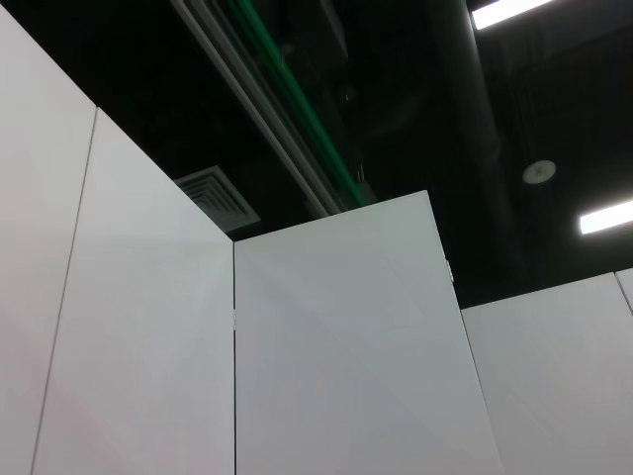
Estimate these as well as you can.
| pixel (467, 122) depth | 351 cm |
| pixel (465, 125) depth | 353 cm |
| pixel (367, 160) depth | 377 cm |
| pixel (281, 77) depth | 314 cm |
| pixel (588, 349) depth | 143 cm |
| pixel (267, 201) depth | 375 cm |
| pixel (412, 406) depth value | 97 cm |
